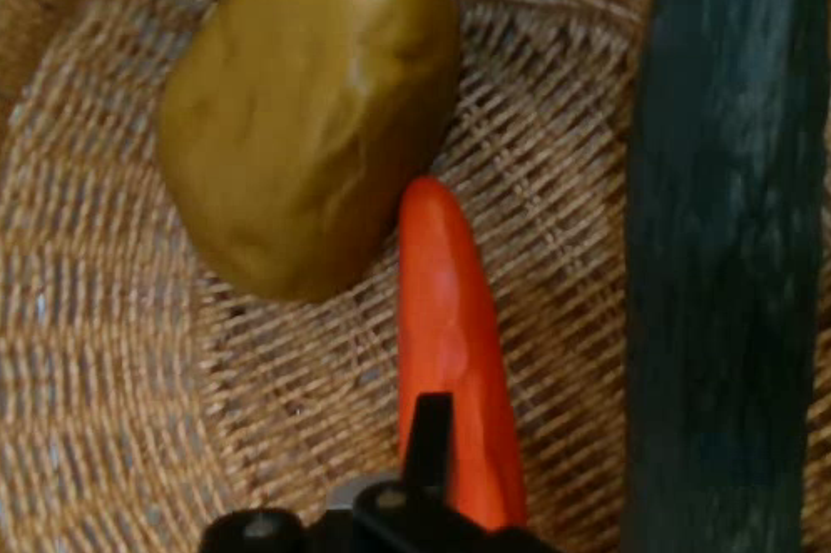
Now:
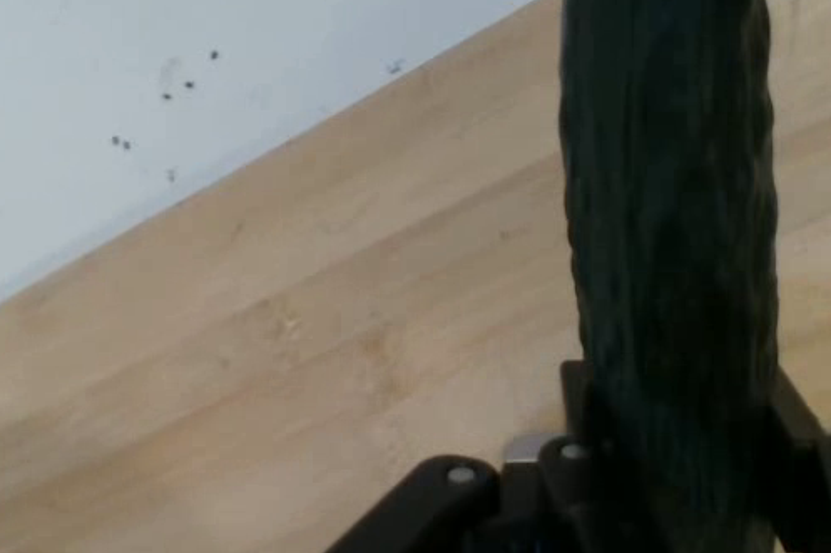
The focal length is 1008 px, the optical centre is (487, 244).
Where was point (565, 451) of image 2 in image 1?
on the gripper
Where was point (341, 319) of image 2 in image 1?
out of view
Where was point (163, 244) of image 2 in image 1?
out of view
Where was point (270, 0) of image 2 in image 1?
out of view
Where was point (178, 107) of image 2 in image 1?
out of view
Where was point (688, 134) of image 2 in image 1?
moved
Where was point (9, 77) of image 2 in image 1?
out of view
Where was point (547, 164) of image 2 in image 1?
out of view
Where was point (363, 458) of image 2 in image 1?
out of view
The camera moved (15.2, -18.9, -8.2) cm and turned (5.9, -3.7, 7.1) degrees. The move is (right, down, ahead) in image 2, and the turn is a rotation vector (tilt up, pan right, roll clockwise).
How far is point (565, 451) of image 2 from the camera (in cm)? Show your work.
Match in image 1: it moves with the camera, so can't triangulate
Estimated depth ≈ 14.3 cm
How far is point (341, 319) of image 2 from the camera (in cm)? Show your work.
Match in image 1: out of view, so can't triangulate
Estimated depth ≈ 33.0 cm
